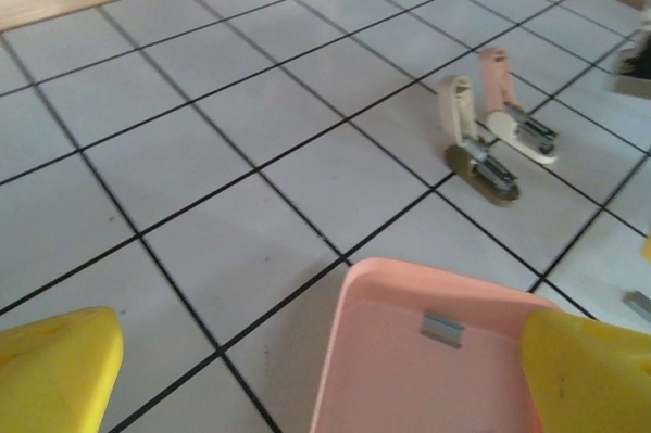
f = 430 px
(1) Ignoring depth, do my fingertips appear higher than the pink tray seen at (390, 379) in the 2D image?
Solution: Yes.
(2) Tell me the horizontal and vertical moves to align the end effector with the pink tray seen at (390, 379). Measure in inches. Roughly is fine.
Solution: Shift 2 inches right and 6 inches down.
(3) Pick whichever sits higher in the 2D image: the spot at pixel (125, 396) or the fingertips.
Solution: In the 2D image, the fingertips appear higher than the spot at pixel (125, 396).
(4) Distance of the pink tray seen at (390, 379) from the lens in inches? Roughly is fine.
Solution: Depth: 10 inches.
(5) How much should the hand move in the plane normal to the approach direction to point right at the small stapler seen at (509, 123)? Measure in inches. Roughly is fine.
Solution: Go 7 inches right and 2 inches down.
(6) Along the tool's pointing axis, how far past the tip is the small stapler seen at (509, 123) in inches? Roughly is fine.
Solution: 11 inches ahead.
